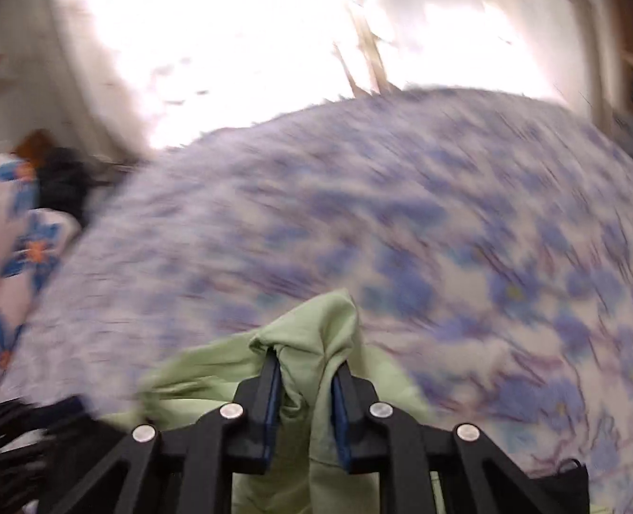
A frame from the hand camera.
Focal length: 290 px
Find the difference in distance from the camera, the spot at pixel (261, 243) versus the spot at pixel (382, 454). I need it in cm. Roughly is fine. Digits only.
32

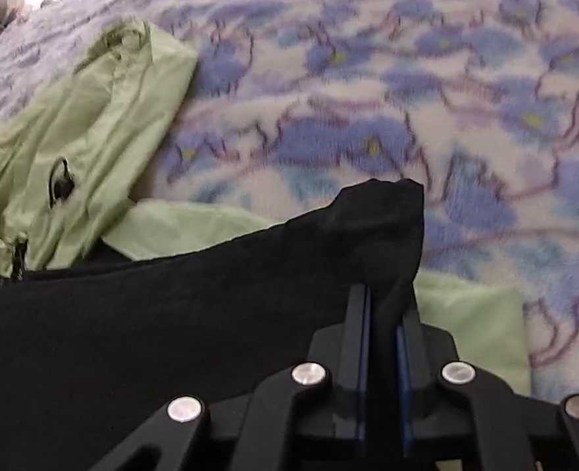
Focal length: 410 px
Find the difference in distance from the camera, the spot at pixel (95, 163) versus the spot at pixel (232, 336). I need it in cm. Roughly is fine. Digits only.
11

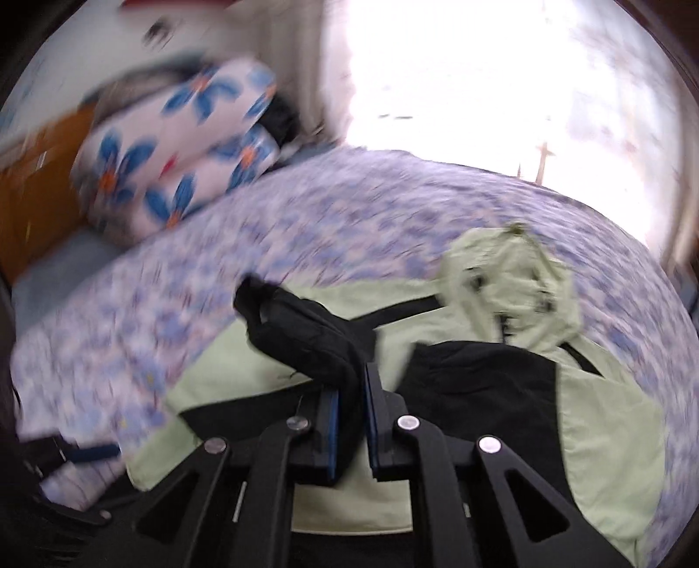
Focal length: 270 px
Find the difference in distance from the camera, the spot at pixel (182, 137) versus the spot at pixel (243, 342). I need it in cm. Roughly is fine. Digits only.
20

